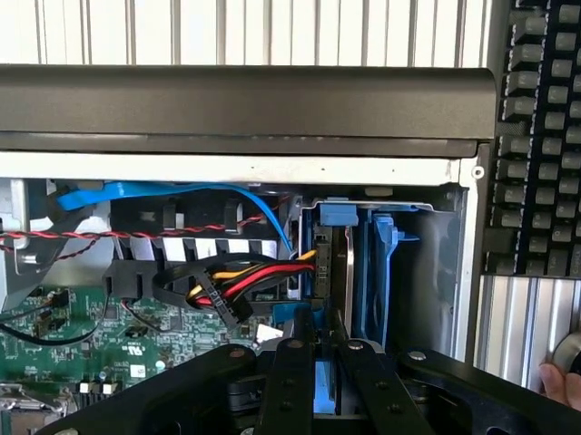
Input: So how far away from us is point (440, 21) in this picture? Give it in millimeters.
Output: 300 mm
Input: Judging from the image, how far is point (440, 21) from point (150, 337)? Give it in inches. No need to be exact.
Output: 15 in
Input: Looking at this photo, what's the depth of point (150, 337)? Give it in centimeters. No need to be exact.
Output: 32 cm
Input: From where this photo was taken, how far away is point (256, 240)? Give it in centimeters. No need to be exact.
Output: 22 cm
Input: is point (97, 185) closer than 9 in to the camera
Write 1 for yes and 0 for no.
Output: 1
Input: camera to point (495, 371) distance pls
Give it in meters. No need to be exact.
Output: 0.33 m
